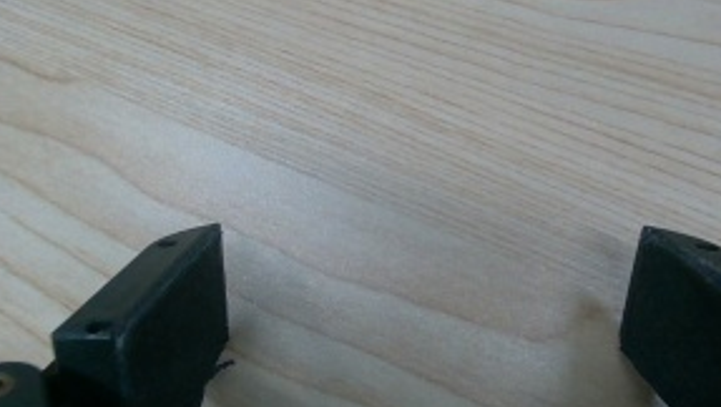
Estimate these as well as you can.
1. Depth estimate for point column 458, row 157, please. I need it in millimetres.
124 mm.
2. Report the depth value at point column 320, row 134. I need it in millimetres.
128 mm.
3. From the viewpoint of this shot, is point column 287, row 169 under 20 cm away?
Yes.
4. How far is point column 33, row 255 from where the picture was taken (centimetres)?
11 cm.
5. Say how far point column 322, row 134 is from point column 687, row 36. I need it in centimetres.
10 cm.
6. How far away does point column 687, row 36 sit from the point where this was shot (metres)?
0.14 m.
